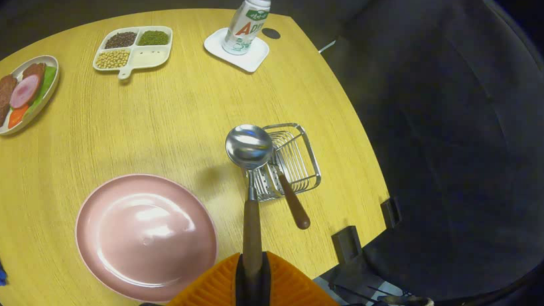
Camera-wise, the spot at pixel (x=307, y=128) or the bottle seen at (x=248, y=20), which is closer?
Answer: the bottle seen at (x=248, y=20)
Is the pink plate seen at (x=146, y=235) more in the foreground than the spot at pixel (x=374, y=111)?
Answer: yes
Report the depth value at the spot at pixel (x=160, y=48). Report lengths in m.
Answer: approx. 0.343 m
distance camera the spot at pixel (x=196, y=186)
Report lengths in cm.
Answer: approx. 30.1 cm
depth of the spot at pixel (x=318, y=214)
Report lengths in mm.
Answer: approx. 376 mm
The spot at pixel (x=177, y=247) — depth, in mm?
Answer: approx. 246 mm
